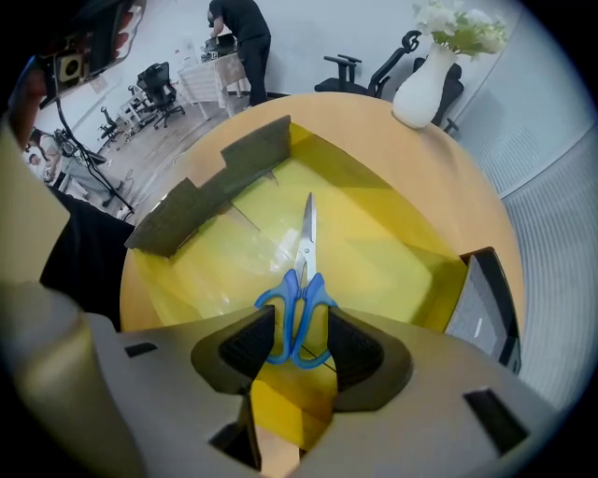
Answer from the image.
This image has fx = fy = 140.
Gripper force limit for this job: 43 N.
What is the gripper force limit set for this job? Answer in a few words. 43 N
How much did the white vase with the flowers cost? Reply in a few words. Can't tell from the photo.
What is the depth value of the yellow cardboard box at <224, 177>? No need to be exact. Roughly 12 cm
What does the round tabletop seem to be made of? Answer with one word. Wood
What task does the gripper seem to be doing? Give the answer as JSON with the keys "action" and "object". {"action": "picking up or placing", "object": "scissors"}
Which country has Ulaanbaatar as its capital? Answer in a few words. Mongolia
